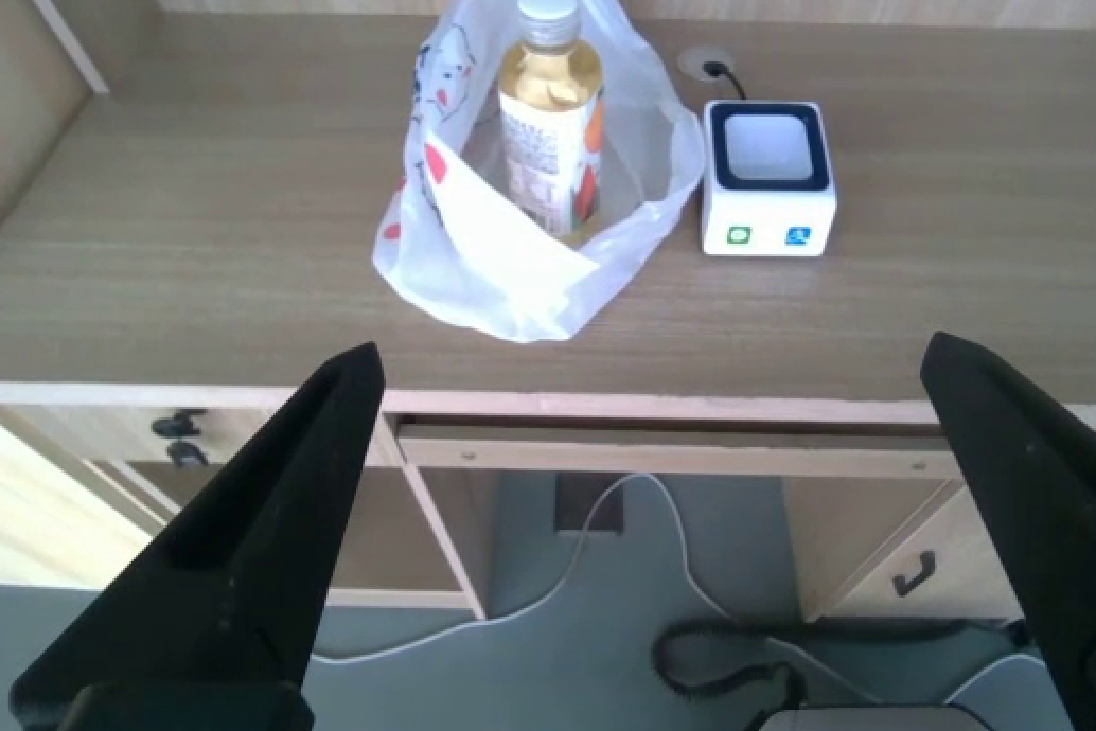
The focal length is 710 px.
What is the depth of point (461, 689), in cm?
105.1
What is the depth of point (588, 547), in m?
1.163
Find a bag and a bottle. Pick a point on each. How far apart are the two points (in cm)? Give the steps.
Bag: at (469, 259), depth: about 46.9 cm
Bottle: at (550, 68), depth: about 43.9 cm
Difference in the image plane: about 12.7 cm
Depth difference = 46.9 - 43.9 = 3.0 cm
Distance = sqrt(difference in the image plane^2 + depth difference^2) = sqrt(12.7^2 + 3.0^2) = 13.0 cm
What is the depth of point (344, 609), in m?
1.118
